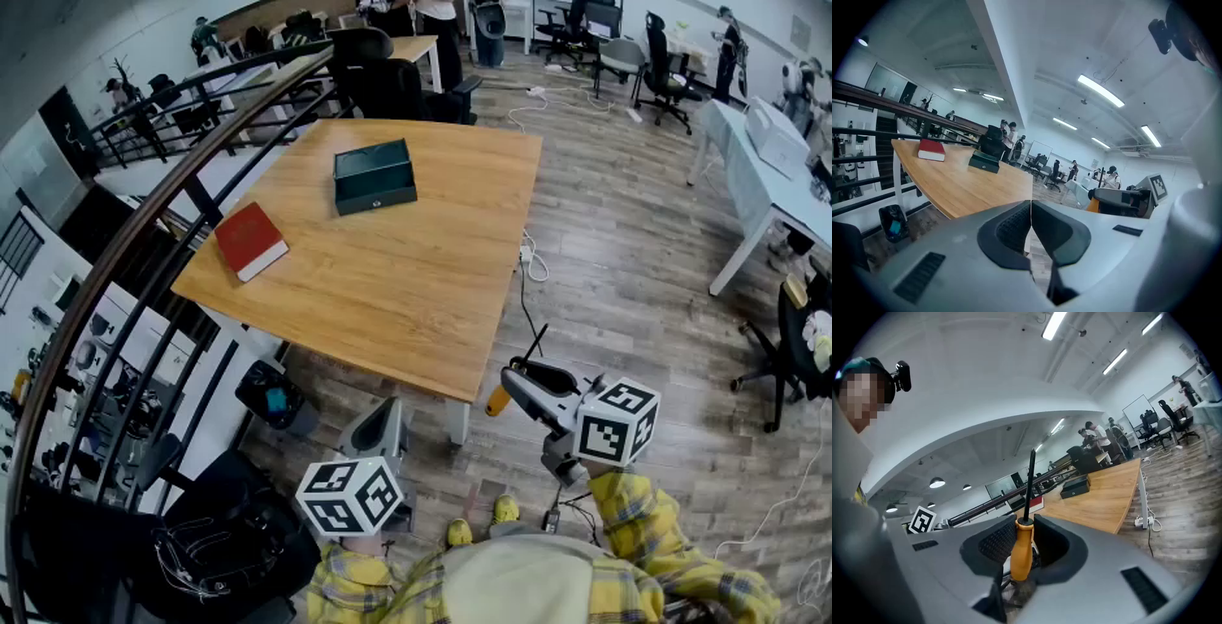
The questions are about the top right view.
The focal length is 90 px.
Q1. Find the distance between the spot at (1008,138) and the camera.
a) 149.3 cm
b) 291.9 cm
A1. b

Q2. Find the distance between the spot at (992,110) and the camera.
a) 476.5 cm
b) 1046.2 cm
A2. a

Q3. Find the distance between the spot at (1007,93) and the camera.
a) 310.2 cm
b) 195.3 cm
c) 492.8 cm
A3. b

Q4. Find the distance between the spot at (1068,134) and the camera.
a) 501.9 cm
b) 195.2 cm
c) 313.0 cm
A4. a

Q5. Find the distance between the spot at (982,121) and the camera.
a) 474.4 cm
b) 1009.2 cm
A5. a

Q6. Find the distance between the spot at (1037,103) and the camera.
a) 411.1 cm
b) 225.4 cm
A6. a

